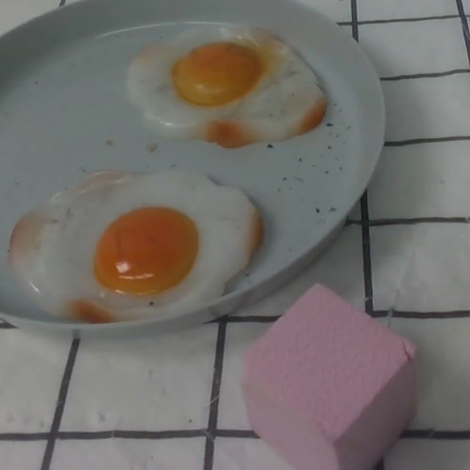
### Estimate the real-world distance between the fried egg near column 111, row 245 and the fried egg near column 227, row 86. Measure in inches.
About 3.5in apart.

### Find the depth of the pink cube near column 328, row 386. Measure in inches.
8.6in from the camera.

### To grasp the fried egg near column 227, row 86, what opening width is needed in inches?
I'd say 3.2in.

